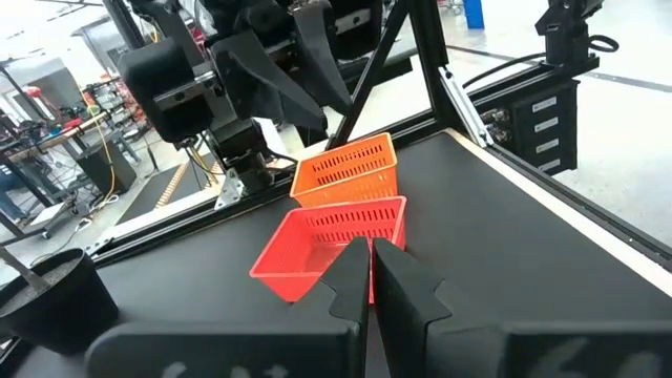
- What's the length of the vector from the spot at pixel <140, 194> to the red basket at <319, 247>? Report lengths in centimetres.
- approximately 407.6 cm
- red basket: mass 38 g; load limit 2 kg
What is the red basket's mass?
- The red basket's mass is 38 g.
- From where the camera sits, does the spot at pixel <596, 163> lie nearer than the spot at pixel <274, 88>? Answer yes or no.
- no
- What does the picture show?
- A robot gripper points at a red basket and an orange basket on a dark table, with another robot arm and a workshop behind them.
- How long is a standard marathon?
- About 42.2 km
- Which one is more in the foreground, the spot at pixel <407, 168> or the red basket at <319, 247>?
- the red basket at <319, 247>
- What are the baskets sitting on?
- A dark, flat tabletop
